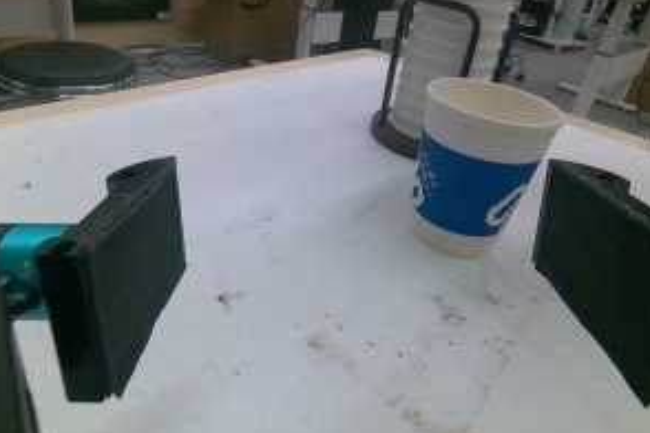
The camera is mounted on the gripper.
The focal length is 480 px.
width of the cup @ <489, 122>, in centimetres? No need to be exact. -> 6 cm
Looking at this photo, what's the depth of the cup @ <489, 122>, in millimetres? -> 246 mm
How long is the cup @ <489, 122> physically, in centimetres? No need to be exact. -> 11 cm
